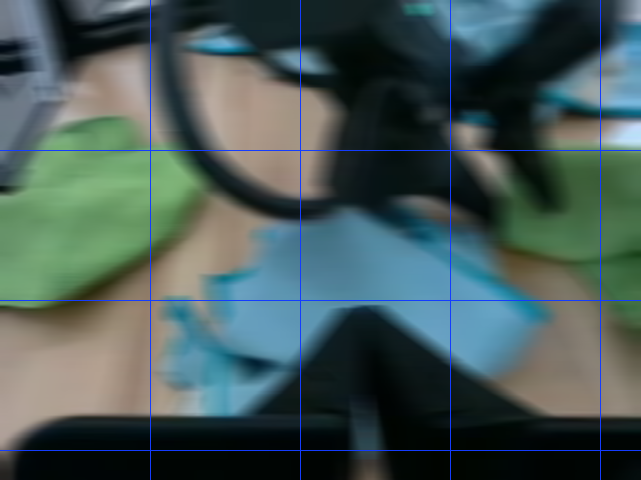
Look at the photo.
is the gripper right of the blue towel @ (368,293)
no

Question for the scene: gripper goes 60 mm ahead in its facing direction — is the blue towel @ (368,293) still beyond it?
yes

